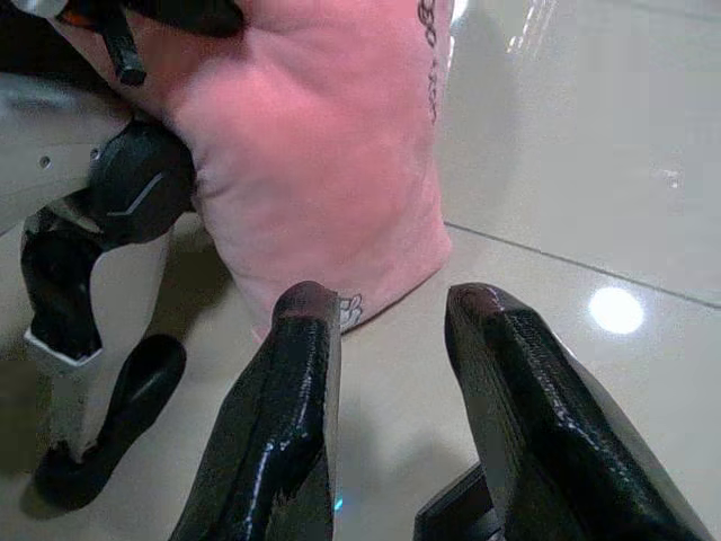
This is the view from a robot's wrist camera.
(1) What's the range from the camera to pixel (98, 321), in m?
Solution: 0.355 m
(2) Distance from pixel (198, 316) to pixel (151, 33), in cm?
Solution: 37.7 cm
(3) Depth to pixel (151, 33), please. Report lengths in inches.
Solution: 10.1 in
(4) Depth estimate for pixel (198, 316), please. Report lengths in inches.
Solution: 22.4 in
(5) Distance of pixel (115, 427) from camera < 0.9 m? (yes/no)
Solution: yes
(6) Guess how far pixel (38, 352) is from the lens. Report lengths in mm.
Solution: 372 mm
